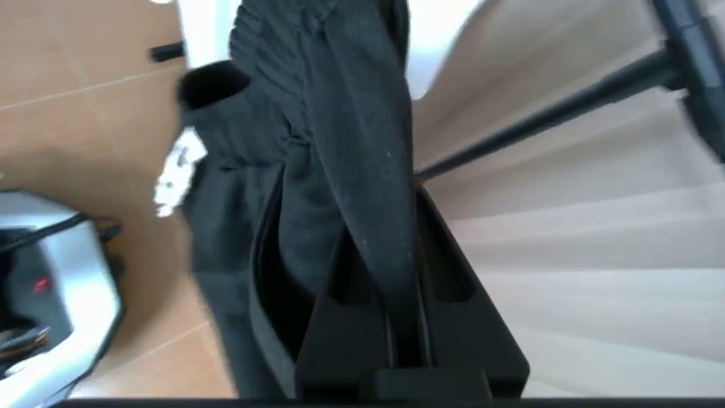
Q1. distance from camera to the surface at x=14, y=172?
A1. Around 102.5cm.

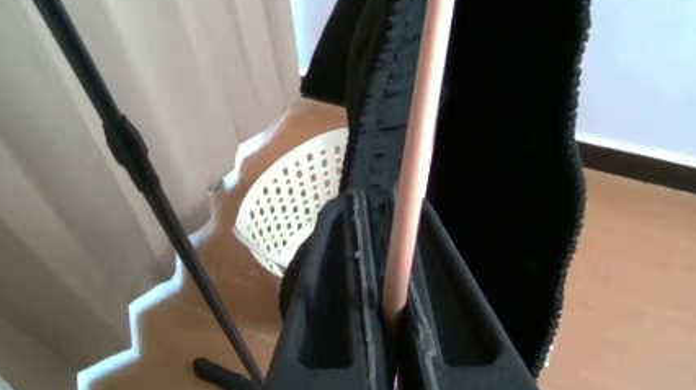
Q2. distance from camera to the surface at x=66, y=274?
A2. Around 99.2cm.

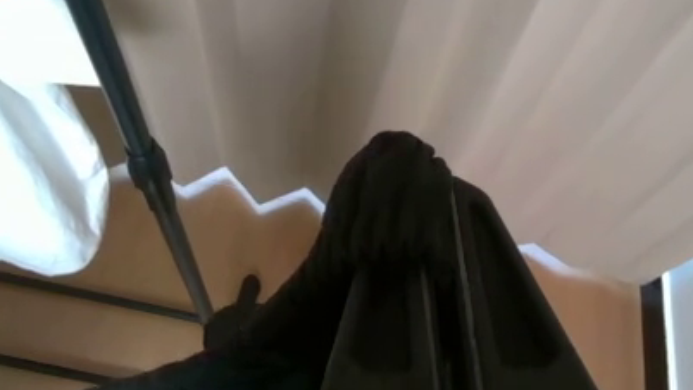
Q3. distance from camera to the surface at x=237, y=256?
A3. Around 128.7cm.

